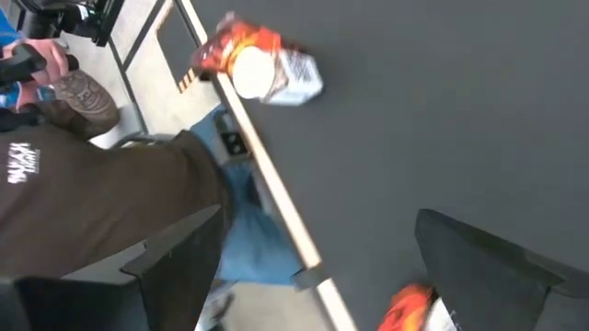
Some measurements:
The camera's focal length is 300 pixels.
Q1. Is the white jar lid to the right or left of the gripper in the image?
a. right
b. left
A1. b

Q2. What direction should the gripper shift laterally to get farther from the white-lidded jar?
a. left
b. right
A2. b

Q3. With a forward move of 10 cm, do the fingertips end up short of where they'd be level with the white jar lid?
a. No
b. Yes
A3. b

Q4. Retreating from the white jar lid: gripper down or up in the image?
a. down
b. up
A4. a

